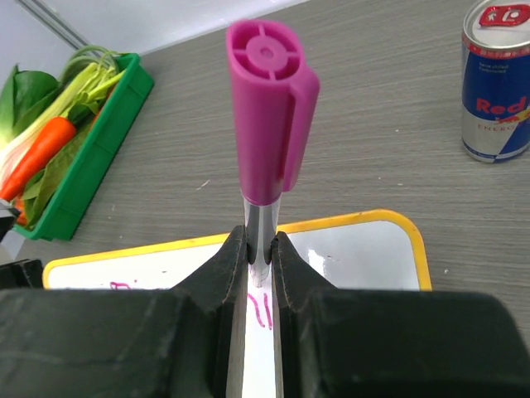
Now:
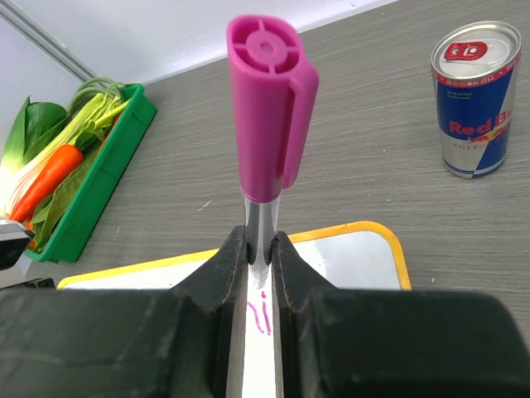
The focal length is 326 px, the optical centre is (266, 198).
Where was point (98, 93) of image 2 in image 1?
[91, 62]
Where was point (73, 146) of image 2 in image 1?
[65, 119]
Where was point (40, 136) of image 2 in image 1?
[29, 107]
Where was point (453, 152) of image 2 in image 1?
[475, 134]
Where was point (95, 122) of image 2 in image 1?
[89, 93]
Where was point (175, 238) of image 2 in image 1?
[172, 218]
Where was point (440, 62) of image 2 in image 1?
[474, 29]
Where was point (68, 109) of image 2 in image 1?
[59, 79]
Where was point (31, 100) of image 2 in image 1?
[20, 68]
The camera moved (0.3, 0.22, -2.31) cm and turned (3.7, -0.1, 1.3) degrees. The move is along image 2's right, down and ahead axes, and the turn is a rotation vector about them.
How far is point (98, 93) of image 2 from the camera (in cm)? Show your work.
Match in image 1: (91, 62)
Lens distortion: small
With the camera's turn undone = (91, 62) rotated by (-3.7, 0.1, -1.3) degrees = (93, 90)
Disparity in x = 93 - 98 = -5 px, too small to triangulate
Depth ≈ 65.6 cm
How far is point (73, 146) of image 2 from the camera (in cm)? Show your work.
Match in image 1: (65, 119)
Lens distortion: small
With the camera's turn undone = (65, 119) rotated by (-3.7, 0.1, -1.3) degrees = (67, 146)
Disparity in x = 67 - 73 = -6 px, too small to triangulate
Depth ≈ 58.3 cm
